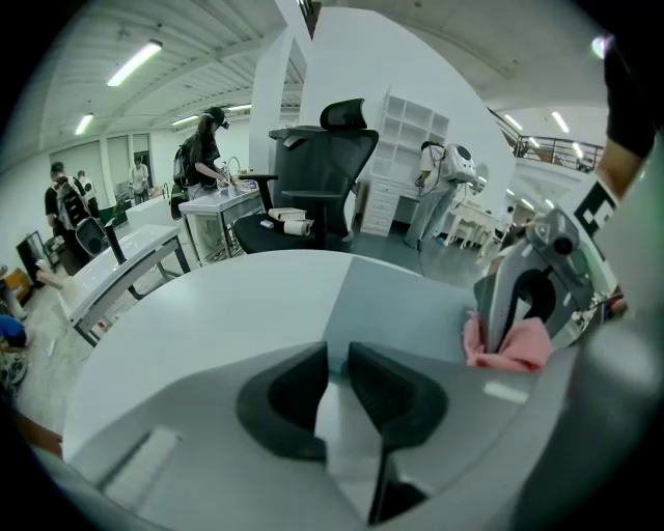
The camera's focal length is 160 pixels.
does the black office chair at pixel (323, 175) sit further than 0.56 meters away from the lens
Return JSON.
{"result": true}

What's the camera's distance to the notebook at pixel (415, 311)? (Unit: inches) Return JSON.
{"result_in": 5.5}

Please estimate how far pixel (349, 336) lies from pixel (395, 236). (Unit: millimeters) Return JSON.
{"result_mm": 2628}

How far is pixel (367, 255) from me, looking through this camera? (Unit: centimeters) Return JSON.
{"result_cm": 190.1}

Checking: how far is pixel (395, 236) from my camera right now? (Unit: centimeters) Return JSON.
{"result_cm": 250.1}

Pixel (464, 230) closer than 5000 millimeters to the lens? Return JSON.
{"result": true}

